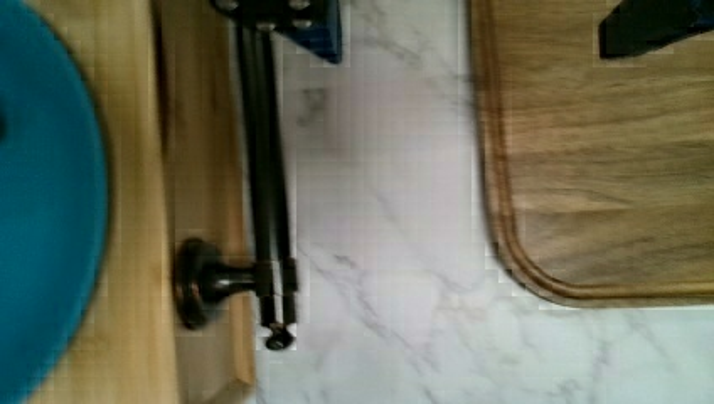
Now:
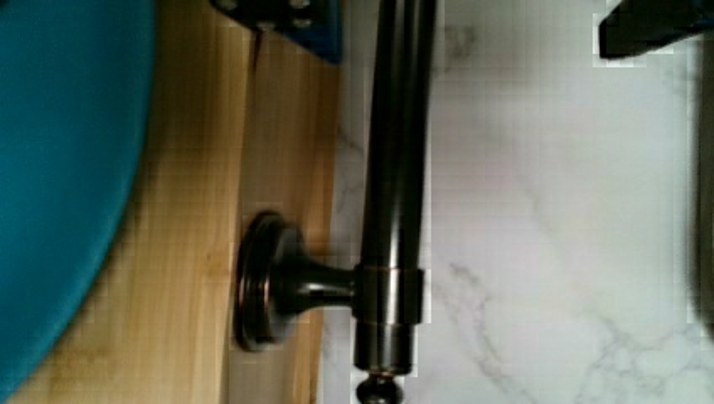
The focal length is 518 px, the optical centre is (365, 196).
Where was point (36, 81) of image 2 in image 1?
[31, 184]
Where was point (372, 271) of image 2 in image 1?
[262, 264]
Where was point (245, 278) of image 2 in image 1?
[180, 282]
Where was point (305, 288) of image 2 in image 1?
[220, 283]
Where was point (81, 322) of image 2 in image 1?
[83, 323]
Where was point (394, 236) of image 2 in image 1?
[272, 239]
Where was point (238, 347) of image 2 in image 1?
[184, 327]
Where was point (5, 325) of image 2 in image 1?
[38, 331]
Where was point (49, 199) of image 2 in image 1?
[52, 253]
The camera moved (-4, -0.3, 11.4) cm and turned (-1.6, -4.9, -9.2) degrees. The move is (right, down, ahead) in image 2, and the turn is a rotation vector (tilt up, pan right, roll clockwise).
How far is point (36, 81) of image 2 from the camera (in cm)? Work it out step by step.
Same point in image 1: (31, 184)
Lens distortion: small
Corrected for the turn = (31, 184) rotated by (1.6, 4.9, 9.2) degrees = (97, 123)
Parallax in x = 97 - 36 = 61 px
Pixels from centre = 97 - 365 = -268 px
Depth = (focal length · move right - pixels from centre · move ahead) / parallax = (518 · (-4) - (-268) · 11.4) / 61 = (-2072 - (-3055.2)) / 61 = 983.2 / 61 = 16.1 cm
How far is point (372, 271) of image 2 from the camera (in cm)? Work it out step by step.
Same point in image 1: (262, 264)
Lens distortion: small
Corrected for the turn = (262, 264) rotated by (1.6, 4.9, 9.2) degrees = (299, 235)
Parallax in x = 299 - 372 = -73 px
Pixels from centre = 299 - 365 = -66 px
Depth = (focal length · move right - pixels from centre · move ahead) / parallax = (518 · (-4) - (-66) · 11.4) / (-73) = (-2072 - (-752.4)) / (-73) = -1319.6 / (-73) = 18.1 cm
